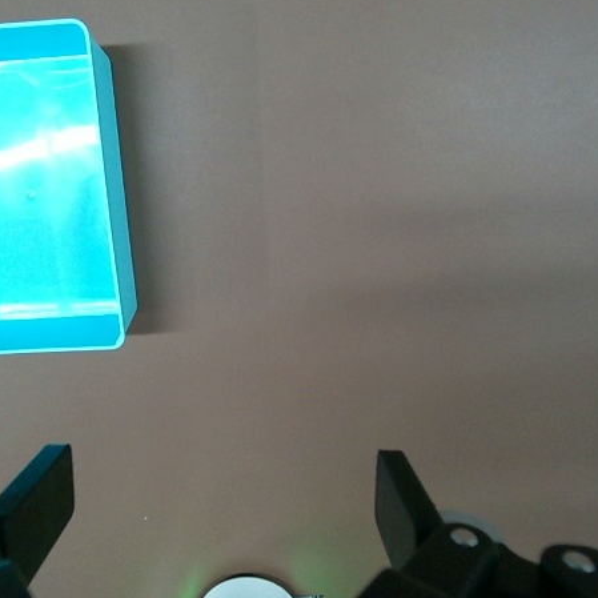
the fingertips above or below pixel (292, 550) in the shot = above
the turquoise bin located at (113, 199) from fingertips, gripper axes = 14.2 centimetres left, then 11.8 centimetres up, then 39.3 centimetres forward
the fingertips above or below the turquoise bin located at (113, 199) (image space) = below
